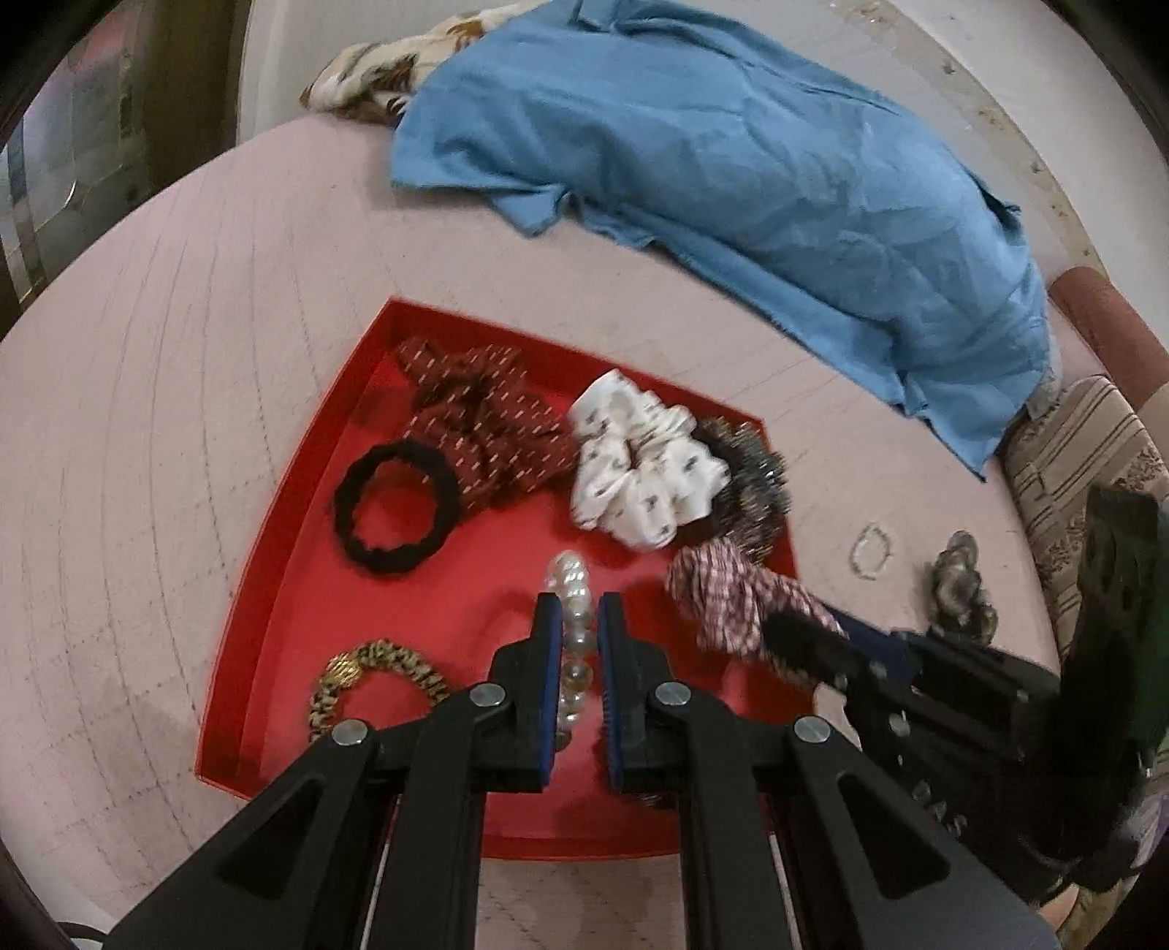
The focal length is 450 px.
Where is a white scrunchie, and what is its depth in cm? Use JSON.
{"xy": [643, 503], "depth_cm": 20.2}
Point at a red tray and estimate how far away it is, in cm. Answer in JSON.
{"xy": [302, 605], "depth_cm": 14.7}
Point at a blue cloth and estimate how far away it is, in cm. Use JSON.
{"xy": [793, 186], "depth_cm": 36.5}
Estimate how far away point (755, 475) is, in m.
0.214
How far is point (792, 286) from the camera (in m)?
0.448
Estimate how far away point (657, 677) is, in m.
0.084
